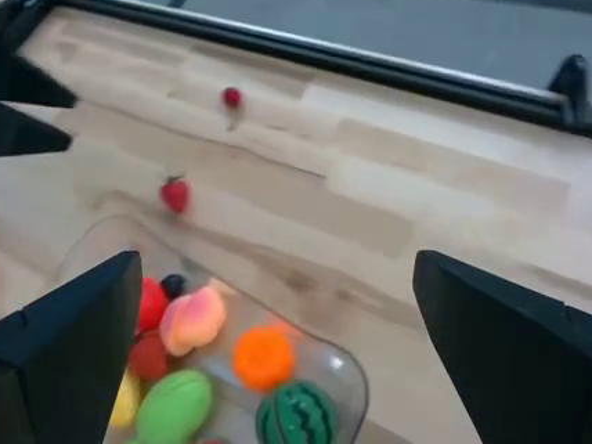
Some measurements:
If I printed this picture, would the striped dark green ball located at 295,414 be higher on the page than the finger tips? no
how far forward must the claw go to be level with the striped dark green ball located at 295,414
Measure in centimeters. 14.9 cm
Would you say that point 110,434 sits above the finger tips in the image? no
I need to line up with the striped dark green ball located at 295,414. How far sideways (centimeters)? right: 2.3 cm
